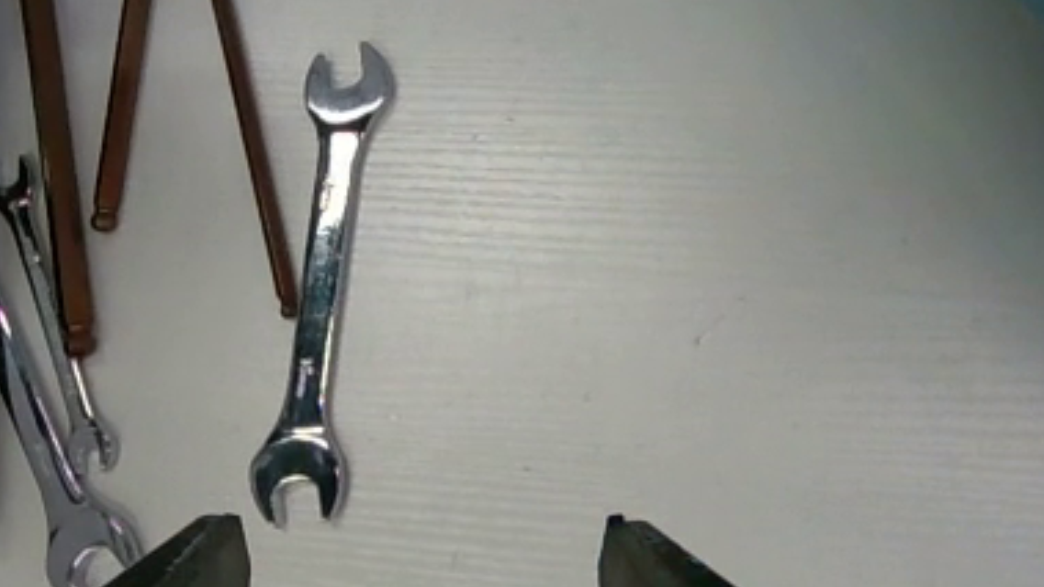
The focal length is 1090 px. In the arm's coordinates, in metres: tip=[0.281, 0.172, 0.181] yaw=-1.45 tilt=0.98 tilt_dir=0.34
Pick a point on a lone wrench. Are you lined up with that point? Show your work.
Lone wrench: at (318, 299)
Where the gripper would land if lowered straight down: (610, 512)
Error right in the image ≈ -0.092 m
Error up in the image ≈ 0.068 m
Image right, in the arm's axes = (cos(yaw), sin(yaw)) = (cos(-1.45), sin(-1.45)) = (0.121, -0.993)
Image up, in the arm's axes = (-sin(yaw), cos(yaw)) = (0.993, 0.121)
Move = error right × image right + error up × image up = -0.092 × (0.121, -0.993) + 0.068 × (0.993, 0.121) = (0.056, 0.100) m
Target = tip + move = (0.281, 0.172) + (0.056, 0.100) = (0.337, 0.272) m
Length of the move = √(0.056² + 0.100²) = 0.115 m
Lined up (within 0.02 m)? 0.115 ≥ 0.02, so no
